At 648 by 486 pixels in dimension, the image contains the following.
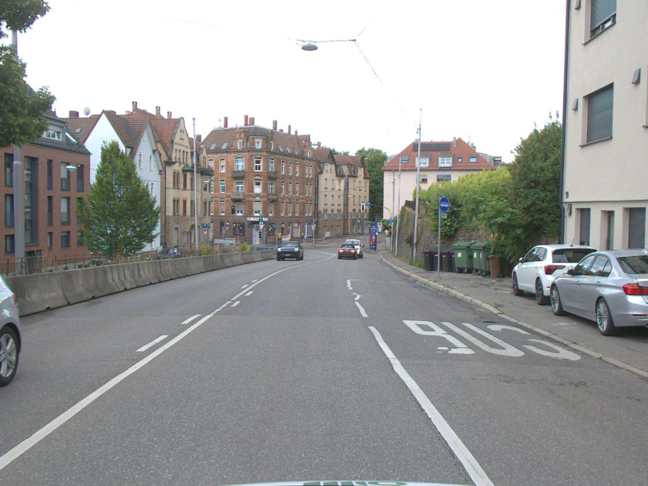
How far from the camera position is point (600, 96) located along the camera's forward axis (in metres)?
18.6

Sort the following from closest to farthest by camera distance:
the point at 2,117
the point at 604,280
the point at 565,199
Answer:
the point at 604,280 < the point at 2,117 < the point at 565,199

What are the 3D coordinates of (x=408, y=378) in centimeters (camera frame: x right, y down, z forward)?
(92, 141, 715)

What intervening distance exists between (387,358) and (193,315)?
19.6 feet

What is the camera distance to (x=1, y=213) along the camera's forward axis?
45.5 m

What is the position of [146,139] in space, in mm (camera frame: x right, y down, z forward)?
(-19620, -10989, 72312)

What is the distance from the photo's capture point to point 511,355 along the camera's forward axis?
9039 mm

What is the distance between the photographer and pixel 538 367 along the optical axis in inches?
325

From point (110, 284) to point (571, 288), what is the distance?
13.0 m

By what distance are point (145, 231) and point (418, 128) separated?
18921 millimetres

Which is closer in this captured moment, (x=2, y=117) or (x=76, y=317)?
(x=76, y=317)

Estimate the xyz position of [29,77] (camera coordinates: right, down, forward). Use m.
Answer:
(-7.97, -4.27, 17.66)

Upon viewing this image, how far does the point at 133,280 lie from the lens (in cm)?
2212

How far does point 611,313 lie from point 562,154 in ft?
37.5

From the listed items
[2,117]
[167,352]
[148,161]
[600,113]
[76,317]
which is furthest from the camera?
[148,161]

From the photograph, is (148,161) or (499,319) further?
(148,161)

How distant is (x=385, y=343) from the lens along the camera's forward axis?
974 centimetres

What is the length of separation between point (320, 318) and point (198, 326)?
2481mm

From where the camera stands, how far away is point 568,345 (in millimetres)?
10385

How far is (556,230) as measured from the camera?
2261cm

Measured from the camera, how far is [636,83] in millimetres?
15907

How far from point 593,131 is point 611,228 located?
2.93 m

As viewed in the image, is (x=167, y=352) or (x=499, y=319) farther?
(x=499, y=319)
